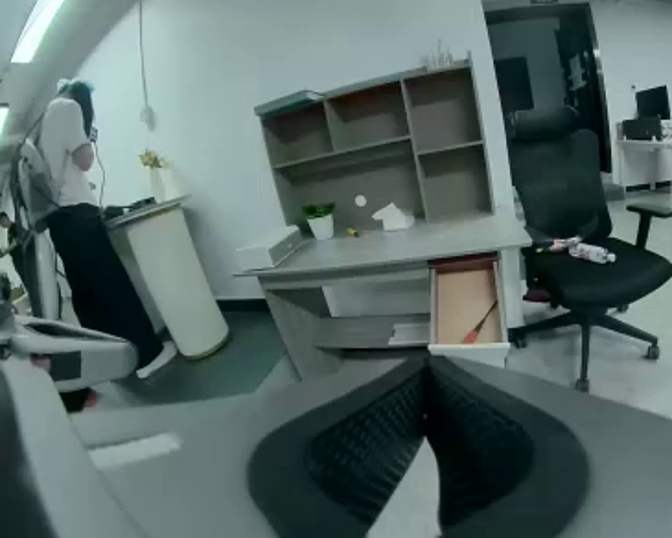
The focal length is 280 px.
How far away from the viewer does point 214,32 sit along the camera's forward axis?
47.05 inches

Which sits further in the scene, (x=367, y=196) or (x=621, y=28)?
(x=621, y=28)

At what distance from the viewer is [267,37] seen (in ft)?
3.57

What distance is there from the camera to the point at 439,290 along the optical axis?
813 mm

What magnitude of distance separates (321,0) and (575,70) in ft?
11.54

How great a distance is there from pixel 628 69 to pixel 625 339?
3.41 m

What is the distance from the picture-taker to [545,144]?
0.99 m

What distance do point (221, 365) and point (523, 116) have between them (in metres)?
1.86

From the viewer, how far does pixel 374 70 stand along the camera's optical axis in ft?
3.14

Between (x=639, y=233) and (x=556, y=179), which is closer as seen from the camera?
(x=639, y=233)

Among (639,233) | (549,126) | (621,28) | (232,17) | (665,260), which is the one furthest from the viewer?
(621,28)

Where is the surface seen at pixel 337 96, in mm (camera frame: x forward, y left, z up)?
(1008, 27, 676)

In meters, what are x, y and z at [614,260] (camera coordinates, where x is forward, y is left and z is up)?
(0.738, -1.059, -0.010)

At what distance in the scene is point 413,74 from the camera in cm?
80.3

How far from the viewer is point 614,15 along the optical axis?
132.0cm

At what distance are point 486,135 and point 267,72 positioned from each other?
1037 mm

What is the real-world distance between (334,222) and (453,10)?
3.439 ft

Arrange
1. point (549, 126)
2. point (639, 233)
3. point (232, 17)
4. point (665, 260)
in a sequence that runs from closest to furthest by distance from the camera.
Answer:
point (665, 260) → point (639, 233) → point (549, 126) → point (232, 17)

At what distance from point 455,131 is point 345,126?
18.51 inches

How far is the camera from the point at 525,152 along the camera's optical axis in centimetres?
105.1

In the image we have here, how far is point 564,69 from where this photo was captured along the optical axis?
2250mm

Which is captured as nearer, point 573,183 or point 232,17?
point 573,183

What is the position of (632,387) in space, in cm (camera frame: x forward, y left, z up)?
(65.9, -106.8, -53.3)
